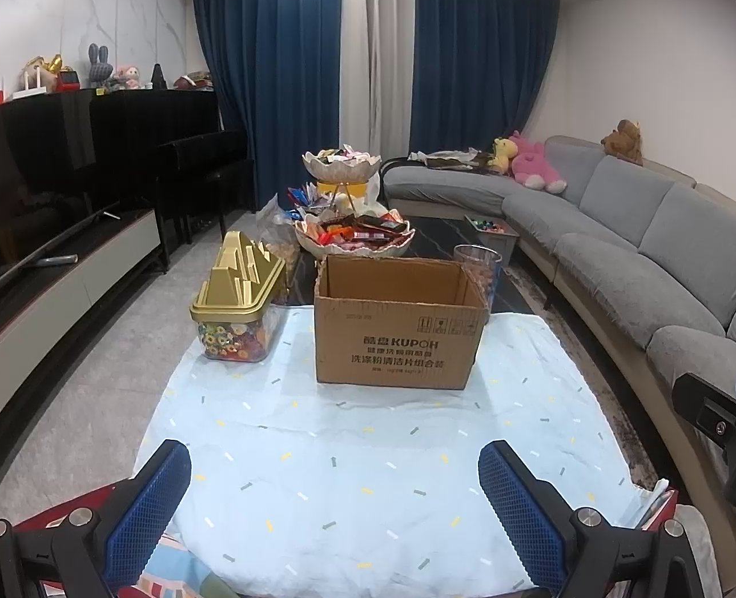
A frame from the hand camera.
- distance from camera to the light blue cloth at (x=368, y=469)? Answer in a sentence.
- From the lens, the light blue cloth at (x=368, y=469) is about 391 millimeters away.
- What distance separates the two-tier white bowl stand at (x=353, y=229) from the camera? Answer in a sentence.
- Along the camera's viewing axis, the two-tier white bowl stand at (x=353, y=229) is 773 millimeters out.
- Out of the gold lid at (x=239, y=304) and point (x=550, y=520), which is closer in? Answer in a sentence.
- Comparing the gold lid at (x=239, y=304) and point (x=550, y=520), the smaller distance from the camera belongs to point (x=550, y=520).
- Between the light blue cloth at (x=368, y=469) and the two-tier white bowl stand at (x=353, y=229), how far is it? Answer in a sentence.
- A straight line from the two-tier white bowl stand at (x=353, y=229) to the light blue cloth at (x=368, y=469) would be 526 millimeters long.
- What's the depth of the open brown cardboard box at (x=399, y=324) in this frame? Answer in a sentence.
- In camera coordinates, the open brown cardboard box at (x=399, y=324) has a depth of 460 millimeters.
